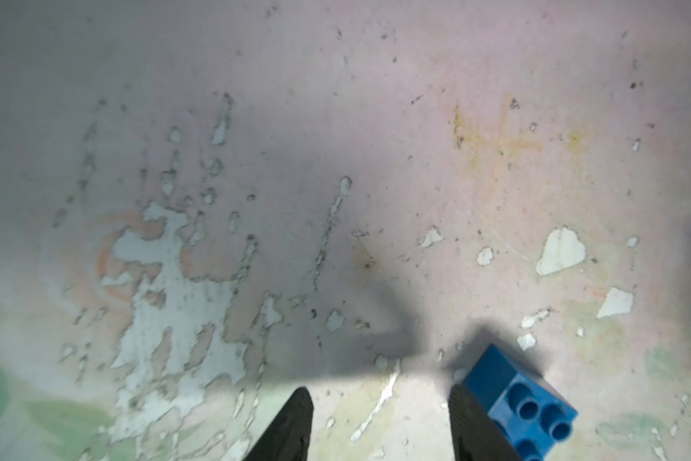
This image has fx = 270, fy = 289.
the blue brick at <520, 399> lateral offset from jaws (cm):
right: 4.8
